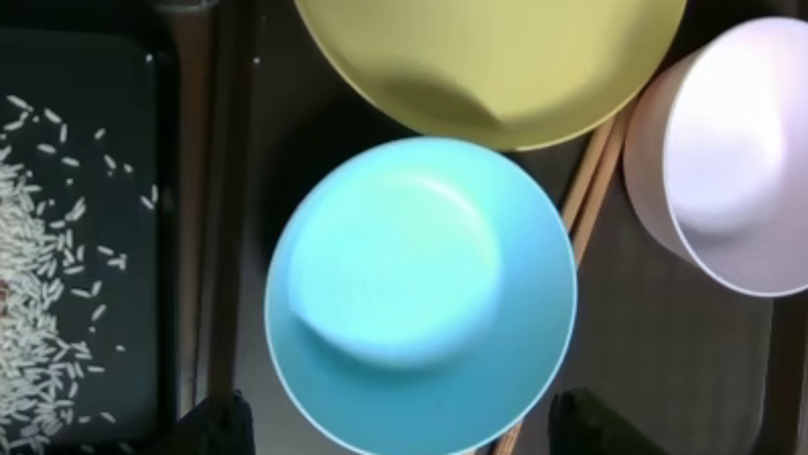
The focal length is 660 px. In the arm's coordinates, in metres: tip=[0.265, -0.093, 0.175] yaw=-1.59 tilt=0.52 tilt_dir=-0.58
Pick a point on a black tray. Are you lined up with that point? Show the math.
Black tray: at (687, 352)
Where the gripper would land: (274, 275)
Error right in the picture ≈ 0.207 m
Error up in the picture ≈ -0.052 m
Picture right, in the arm's axes = (cos(yaw), sin(yaw)) = (cos(-1.59), sin(-1.59)) = (-0.019, -1.000)
Picture up, in the arm's axes = (-sin(yaw), cos(yaw)) = (1.000, -0.019)
Move = error right * picture right + error up * picture up = 0.207 * (-0.019, -1.000) + (-0.052) * (1.000, -0.019) = (-0.056, -0.206) m
Goal = tip + move = (0.265, -0.093) + (-0.056, -0.206) = (0.209, -0.299) m
Distance to move = sqrt((-0.056)^2 + (-0.206)^2) = 0.213 m
Lined up (within 0.02 m)? 0.213 >= 0.02, so no
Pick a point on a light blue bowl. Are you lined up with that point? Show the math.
Light blue bowl: at (421, 287)
Where the gripper would land: (274, 275)
Error right in the picture ≈ 0.066 m
Error up in the picture ≈ -0.014 m
Picture right, in the arm's axes = (cos(yaw), sin(yaw)) = (cos(-1.59), sin(-1.59)) = (-0.019, -1.000)
Picture up, in the arm's axes = (-sin(yaw), cos(yaw)) = (1.000, -0.019)
Move = error right * picture right + error up * picture up = 0.066 * (-0.019, -1.000) + (-0.014) * (1.000, -0.019) = (-0.015, -0.066) m
Goal = tip + move = (0.265, -0.093) + (-0.015, -0.066) = (0.250, -0.159) m
Distance to move = sqrt((-0.015)^2 + (-0.066)^2) = 0.068 m
Lined up (within 0.02 m)? 0.068 >= 0.02, so no
